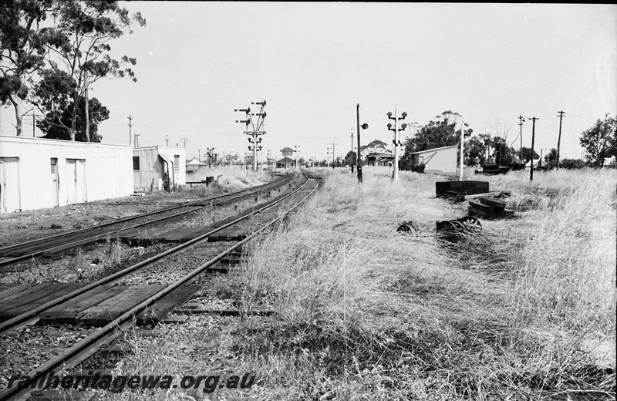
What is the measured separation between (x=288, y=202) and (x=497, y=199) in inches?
352

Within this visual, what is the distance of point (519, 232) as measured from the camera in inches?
284

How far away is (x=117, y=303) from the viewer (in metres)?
5.16

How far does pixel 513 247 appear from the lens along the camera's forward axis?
6441 millimetres

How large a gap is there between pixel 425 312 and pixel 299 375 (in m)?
1.37

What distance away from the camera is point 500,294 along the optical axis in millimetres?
4332

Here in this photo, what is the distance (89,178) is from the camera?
66.9 ft

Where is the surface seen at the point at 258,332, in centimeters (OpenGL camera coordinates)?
(-48, -127, -401)

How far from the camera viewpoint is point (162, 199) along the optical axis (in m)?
22.8

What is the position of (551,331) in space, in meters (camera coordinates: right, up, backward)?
(2.02, -1.09, -3.49)

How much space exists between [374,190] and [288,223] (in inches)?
396

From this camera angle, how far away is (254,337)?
3879 mm

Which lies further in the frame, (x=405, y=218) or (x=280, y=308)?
(x=405, y=218)

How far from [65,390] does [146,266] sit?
4358mm

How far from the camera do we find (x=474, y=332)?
3.56 metres

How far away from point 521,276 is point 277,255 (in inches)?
130

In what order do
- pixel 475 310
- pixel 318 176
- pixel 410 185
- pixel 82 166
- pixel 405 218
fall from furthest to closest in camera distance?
pixel 318 176
pixel 410 185
pixel 82 166
pixel 405 218
pixel 475 310

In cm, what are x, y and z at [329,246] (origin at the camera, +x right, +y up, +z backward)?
(35, -75, -689)

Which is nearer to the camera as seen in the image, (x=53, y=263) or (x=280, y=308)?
(x=280, y=308)

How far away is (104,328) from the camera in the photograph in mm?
4180

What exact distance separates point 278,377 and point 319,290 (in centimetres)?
135

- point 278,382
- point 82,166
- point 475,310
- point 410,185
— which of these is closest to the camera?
point 278,382

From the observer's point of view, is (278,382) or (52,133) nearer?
(278,382)
